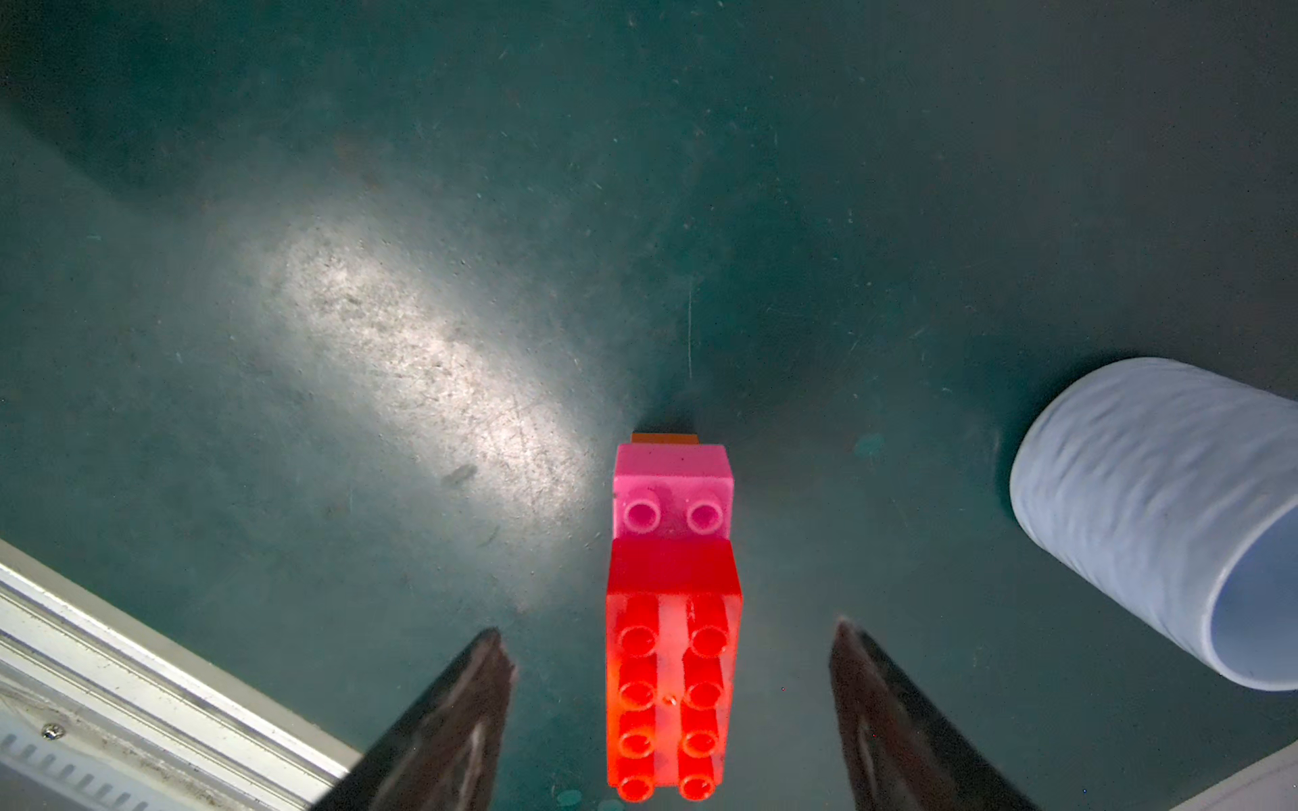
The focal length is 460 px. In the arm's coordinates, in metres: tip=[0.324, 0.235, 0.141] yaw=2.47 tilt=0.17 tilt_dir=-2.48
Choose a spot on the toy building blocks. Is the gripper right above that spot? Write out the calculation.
Toy building blocks: at (673, 632)
Spot straight below the gripper: (653, 603)
Offset right in the picture: about 0.005 m
Offset up in the picture: about -0.008 m
Picture right, in the arm's axes = (cos(yaw), sin(yaw)) = (cos(2.47), sin(2.47)) = (-0.783, 0.622)
Picture up, in the arm's axes = (-sin(yaw), cos(yaw)) = (-0.622, -0.783)
Move = offset right * picture right + offset up * picture up = 0.005 * (-0.783, 0.622) + (-0.008) * (-0.622, -0.783) = (0.001, 0.009) m
Goal = tip + move = (0.324, 0.235) + (0.001, 0.009) = (0.325, 0.244) m
Length of the move = sqrt(0.001^2 + 0.009^2) = 0.009 m
Lined up (within 0.02 m)? 0.009 < 0.02, so yes
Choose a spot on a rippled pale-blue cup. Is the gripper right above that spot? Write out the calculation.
Rippled pale-blue cup: at (1151, 506)
Spot straight below the gripper: (653, 603)
Offset right in the picture: about 0.196 m
Offset up in the picture: about -0.012 m (measured in the arm's xy plane; from this camera angle, the point appears above the landing spot)
Picture right, in the arm's axes = (cos(yaw), sin(yaw)) = (cos(2.47), sin(2.47)) = (-0.783, 0.622)
Picture up, in the arm's axes = (-sin(yaw), cos(yaw)) = (-0.622, -0.783)
Move = offset right * picture right + offset up * picture up = 0.196 * (-0.783, 0.622) + (-0.012) * (-0.622, -0.783) = (-0.146, 0.131) m
Goal = tip + move = (0.324, 0.235) + (-0.146, 0.131) = (0.178, 0.366) m
Length of the move = sqrt((-0.146)^2 + 0.131^2) = 0.196 m
Lined up (within 0.02 m)? 0.196 >= 0.02, so no
